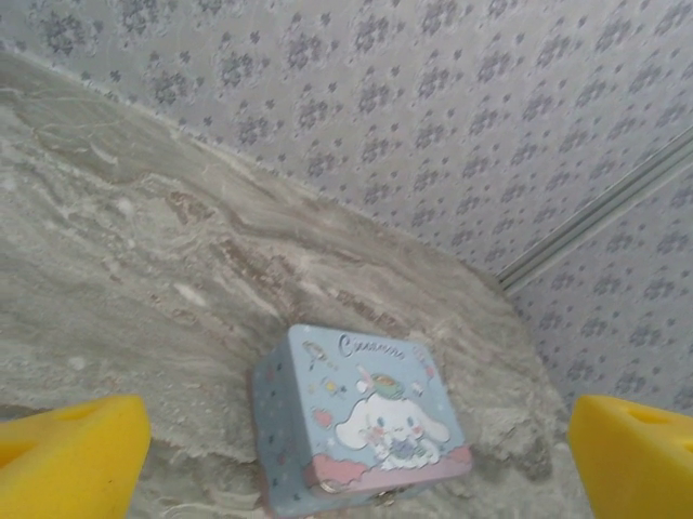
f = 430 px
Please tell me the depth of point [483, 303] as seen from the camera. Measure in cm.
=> About 80.8 centimeters
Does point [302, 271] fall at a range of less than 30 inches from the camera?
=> Yep
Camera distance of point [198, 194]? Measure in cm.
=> About 49.2 centimeters
